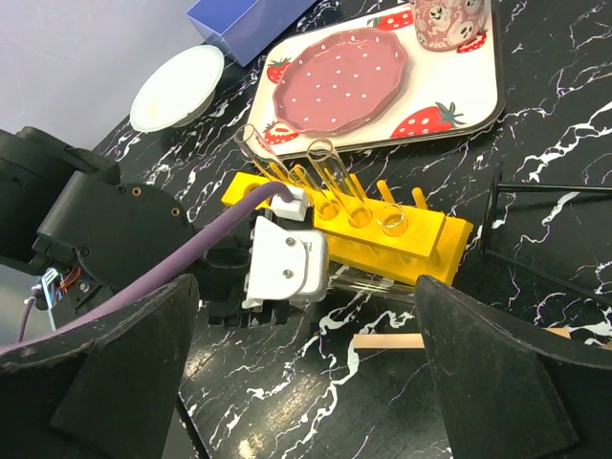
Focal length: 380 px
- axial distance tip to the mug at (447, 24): 402 millimetres.
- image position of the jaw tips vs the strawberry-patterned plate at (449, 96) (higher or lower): Lower.
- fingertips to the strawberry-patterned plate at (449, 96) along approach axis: 335 millimetres.
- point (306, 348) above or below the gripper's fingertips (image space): Below.
